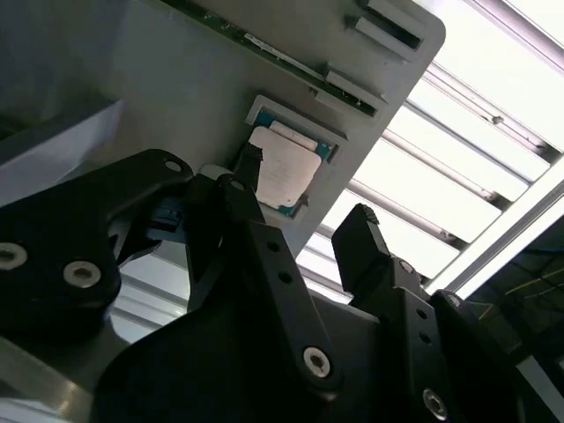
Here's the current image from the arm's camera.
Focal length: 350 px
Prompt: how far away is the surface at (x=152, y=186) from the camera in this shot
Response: approximately 9.6 cm

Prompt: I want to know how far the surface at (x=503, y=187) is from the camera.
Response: approximately 22.8 cm

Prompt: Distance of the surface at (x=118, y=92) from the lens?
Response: approximately 19.7 cm

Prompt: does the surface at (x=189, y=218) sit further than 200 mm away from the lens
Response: nope

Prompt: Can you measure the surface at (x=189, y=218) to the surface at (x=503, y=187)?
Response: approximately 21.4 cm

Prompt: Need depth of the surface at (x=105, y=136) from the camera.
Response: approximately 20.2 cm

